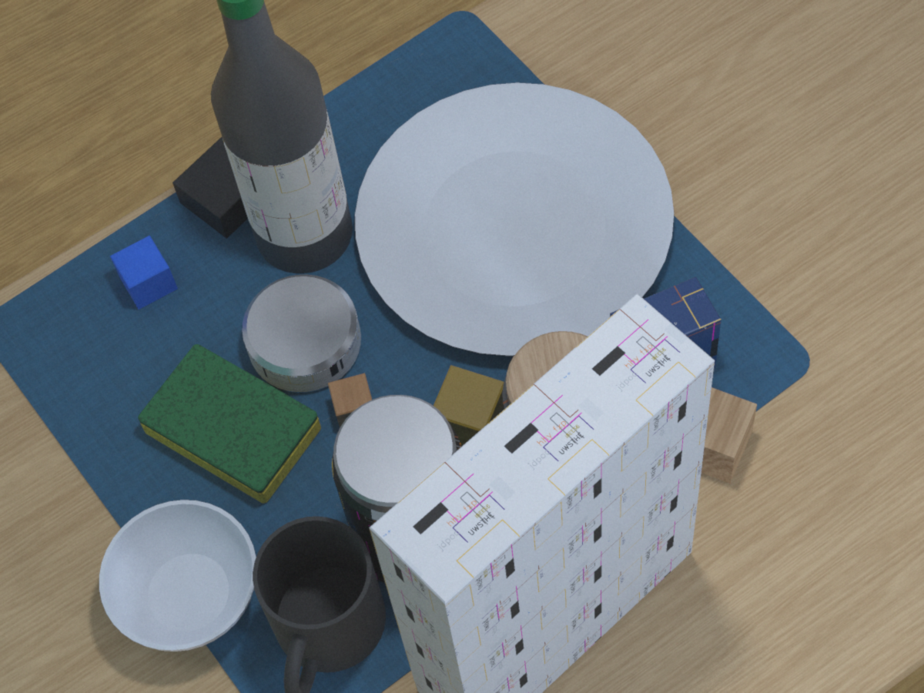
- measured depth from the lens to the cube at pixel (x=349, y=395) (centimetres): 133
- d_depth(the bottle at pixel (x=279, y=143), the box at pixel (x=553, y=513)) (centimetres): 26
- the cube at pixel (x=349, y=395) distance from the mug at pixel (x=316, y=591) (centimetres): 14
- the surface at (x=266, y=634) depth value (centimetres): 128
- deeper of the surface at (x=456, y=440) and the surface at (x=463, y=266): surface at (x=463, y=266)
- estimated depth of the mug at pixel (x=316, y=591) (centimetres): 129
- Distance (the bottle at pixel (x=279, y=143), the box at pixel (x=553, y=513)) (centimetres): 39
